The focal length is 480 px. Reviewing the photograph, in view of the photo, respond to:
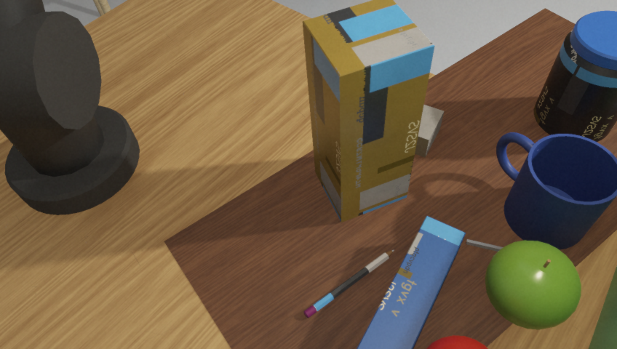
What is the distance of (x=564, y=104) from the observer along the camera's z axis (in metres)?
0.501

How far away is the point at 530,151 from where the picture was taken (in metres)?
0.433

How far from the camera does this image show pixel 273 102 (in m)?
0.607

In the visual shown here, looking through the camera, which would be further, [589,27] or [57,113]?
[589,27]

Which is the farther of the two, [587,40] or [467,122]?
[467,122]

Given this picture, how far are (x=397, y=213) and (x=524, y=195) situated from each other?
0.123m

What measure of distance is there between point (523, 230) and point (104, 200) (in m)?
0.439

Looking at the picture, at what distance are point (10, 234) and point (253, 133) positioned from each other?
28.7 cm

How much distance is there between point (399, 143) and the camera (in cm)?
42.5

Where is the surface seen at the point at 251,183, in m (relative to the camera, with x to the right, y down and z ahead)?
(-0.064, 0.010, 0.533)

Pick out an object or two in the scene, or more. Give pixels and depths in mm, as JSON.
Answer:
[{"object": "pencil", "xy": [347, 284], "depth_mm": 447}, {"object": "mug", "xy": [566, 177], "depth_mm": 481}, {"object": "box", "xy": [365, 102], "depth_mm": 366}]

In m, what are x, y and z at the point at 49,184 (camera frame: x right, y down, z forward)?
(-0.275, 0.010, 0.506)

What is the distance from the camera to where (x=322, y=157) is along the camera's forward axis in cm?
47.2

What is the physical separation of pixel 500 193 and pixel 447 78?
181 millimetres

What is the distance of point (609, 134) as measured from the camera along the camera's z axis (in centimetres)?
54.2

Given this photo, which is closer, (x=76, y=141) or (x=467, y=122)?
(x=76, y=141)

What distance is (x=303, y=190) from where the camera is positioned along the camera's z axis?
0.522m

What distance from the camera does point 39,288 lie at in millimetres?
473
